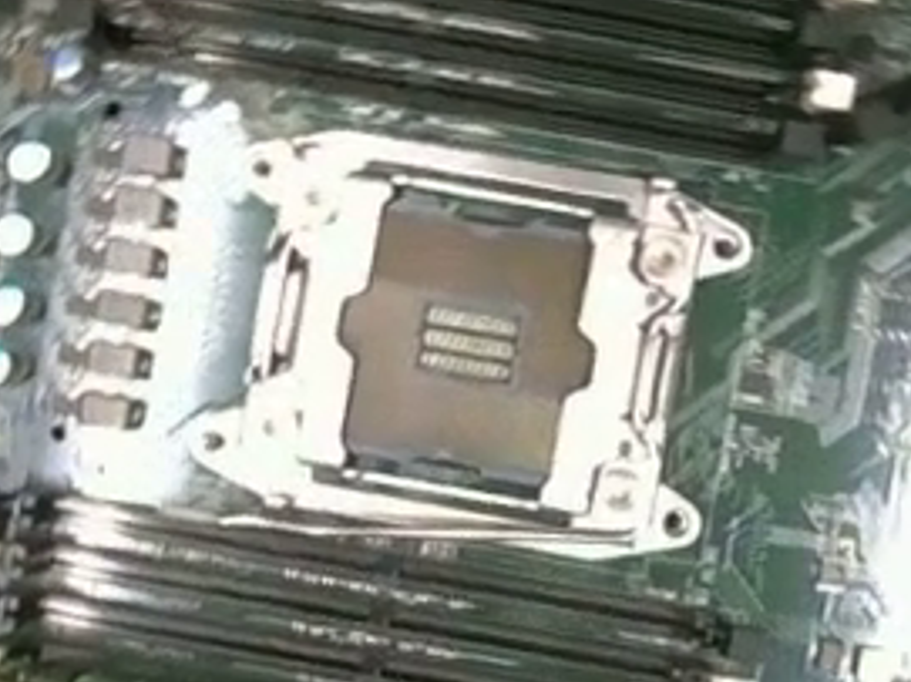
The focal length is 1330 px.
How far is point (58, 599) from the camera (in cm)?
26.7
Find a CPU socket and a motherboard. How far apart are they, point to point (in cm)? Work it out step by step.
CPU socket: pixel (468, 314), depth ≈ 26.4 cm
Motherboard: pixel (321, 357), depth ≈ 26.3 cm
Difference across the image ≈ 3.1 cm
Depth difference = 26.4 - 26.3 = 0.1 cm
Straight-line distance = √(difference across the image² + depth difference²) = √(3.1² + 0.1²) = 3.1 cm
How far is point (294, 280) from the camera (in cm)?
26.5
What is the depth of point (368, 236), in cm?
26.3
